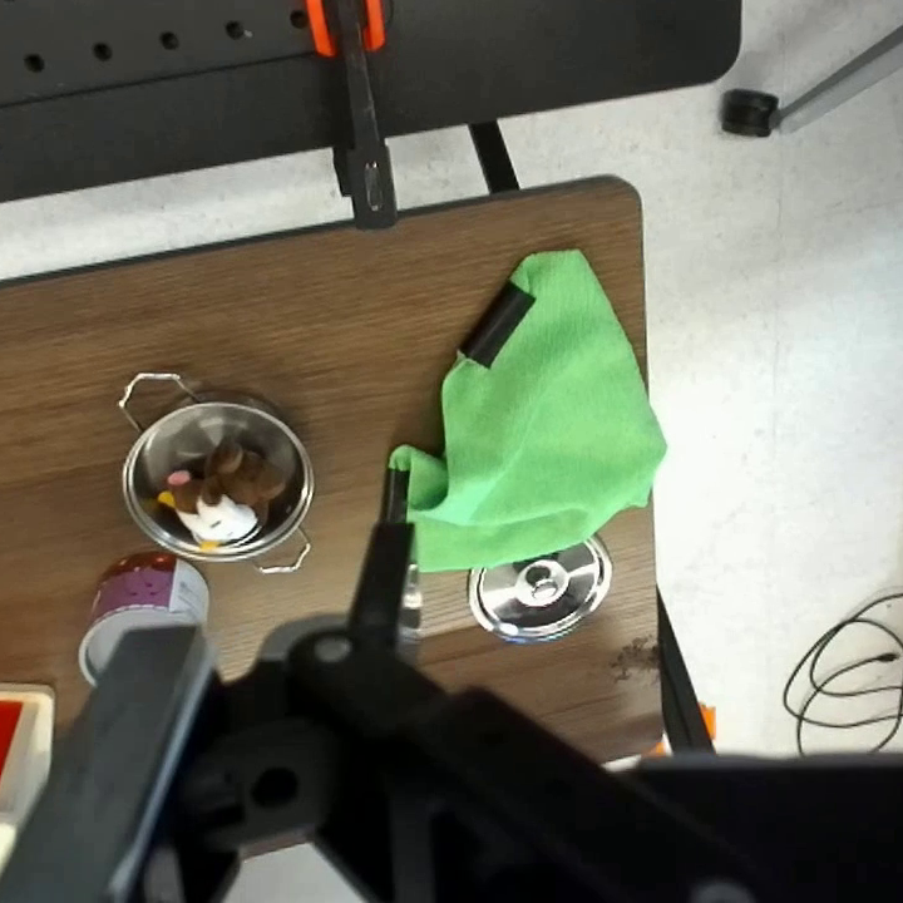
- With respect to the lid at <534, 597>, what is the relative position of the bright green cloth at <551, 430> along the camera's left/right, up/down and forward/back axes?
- Right by 0.8 cm, up by 10.8 cm, back by 8.5 cm
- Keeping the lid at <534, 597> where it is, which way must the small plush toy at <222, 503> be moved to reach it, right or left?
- Right
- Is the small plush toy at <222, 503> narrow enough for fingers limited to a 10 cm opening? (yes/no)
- Yes
